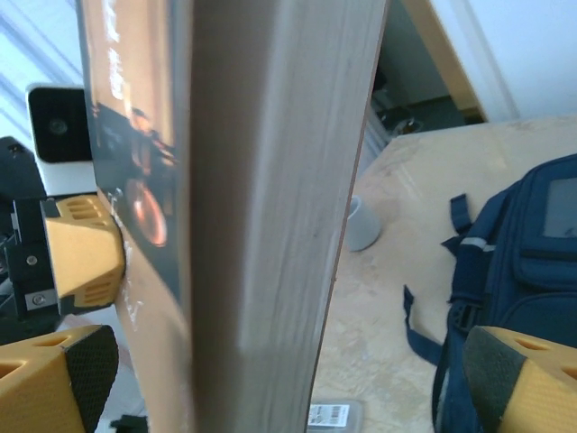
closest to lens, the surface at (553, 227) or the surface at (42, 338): the surface at (42, 338)
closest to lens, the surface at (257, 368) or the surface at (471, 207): the surface at (257, 368)
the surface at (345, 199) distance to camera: 7 centimetres
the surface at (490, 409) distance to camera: 8 centimetres
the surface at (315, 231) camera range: 7 centimetres
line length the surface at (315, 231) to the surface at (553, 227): 39 centimetres
